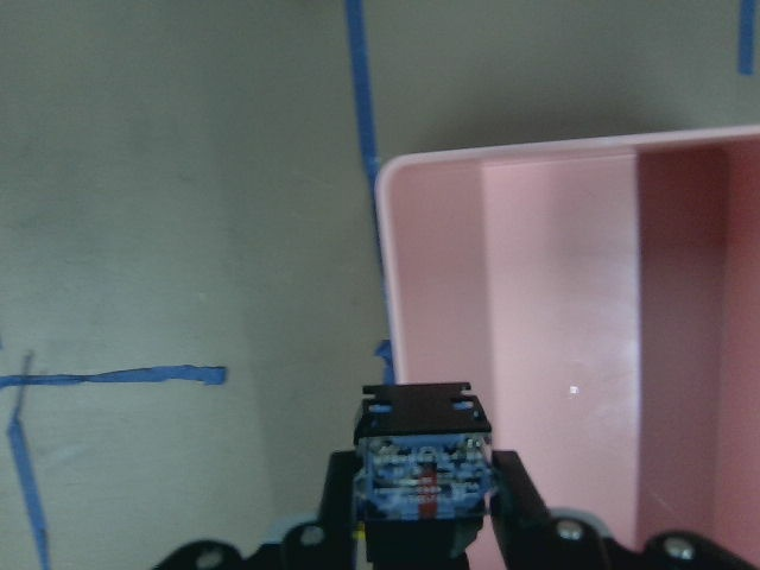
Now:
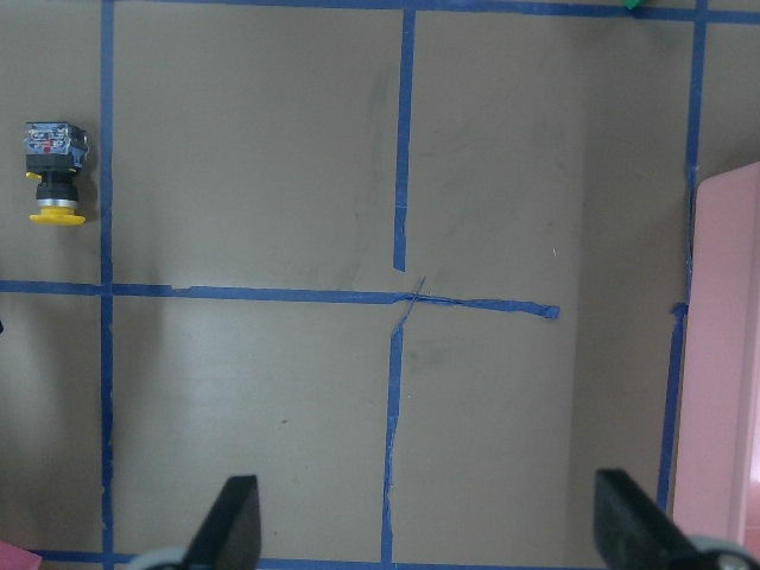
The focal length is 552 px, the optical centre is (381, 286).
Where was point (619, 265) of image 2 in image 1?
[294, 302]
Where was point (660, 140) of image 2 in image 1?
[320, 126]
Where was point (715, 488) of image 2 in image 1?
out of view
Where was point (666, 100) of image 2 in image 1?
[319, 67]
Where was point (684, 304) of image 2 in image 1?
[389, 341]
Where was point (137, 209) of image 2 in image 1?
out of view
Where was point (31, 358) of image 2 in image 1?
out of view
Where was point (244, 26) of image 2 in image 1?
out of view
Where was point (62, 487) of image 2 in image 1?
out of view
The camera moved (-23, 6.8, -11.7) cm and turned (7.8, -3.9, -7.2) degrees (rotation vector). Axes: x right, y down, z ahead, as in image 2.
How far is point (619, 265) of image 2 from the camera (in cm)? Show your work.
Same point in image 1: (294, 302)
Lens distortion: small
With the camera's turn undone = (294, 302) rotated by (-7.8, 3.9, 7.2) degrees = (325, 369)
Disparity in x = 325 - 619 = -294 px
Pixels from centre = 325 - 381 = -56 px
Depth = (focal length · move right - pixels from centre · move ahead) / disparity = (552 · (-23) - (-56) · (-11.7)) / (-294) = (-12696 - 655.2) / (-294) = -13351.2 / (-294) = 45.4 cm
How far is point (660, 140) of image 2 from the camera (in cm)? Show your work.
Same point in image 1: (320, 126)
Lens distortion: small
With the camera's turn undone = (320, 126) rotated by (-7.8, 3.9, 7.2) degrees = (374, 201)
Disparity in x = 374 - 660 = -286 px
Pixels from centre = 374 - 381 = -7 px
Depth = (focal length · move right - pixels from centre · move ahead) / disparity = (552 · (-23) - (-7) · (-11.7)) / (-286) = (-12696 - 81.9) / (-286) = -12777.9 / (-286) = 44.7 cm
